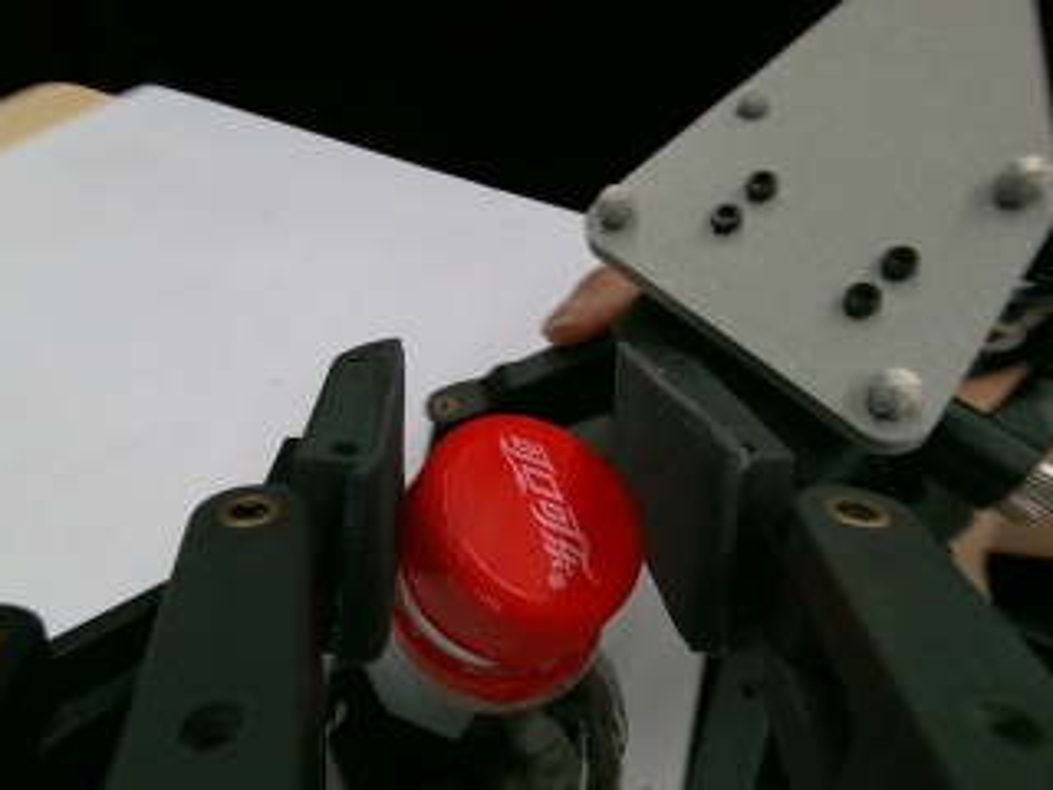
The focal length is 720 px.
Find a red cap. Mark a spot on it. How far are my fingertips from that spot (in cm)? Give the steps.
Where the fingertips would meet: pixel (522, 442), depth ~ 11.4 cm
Red cap: pixel (521, 557), depth ~ 8.7 cm
Ahead = object depth - fingertip depth = 8.7 - 11.4 = -2.7 cm
Right of the fingertips ~ -0.2 cm
Down from the fingertips ~ 1.2 cm
Distance = sqrt(ahead**2 + right**2 + down**2) = sqrt((-2.7)**2 + (-0.2)**2 + 1.2**2) = 3.0 cm
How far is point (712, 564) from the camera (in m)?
0.08
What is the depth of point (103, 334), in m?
0.36
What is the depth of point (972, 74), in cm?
11.2
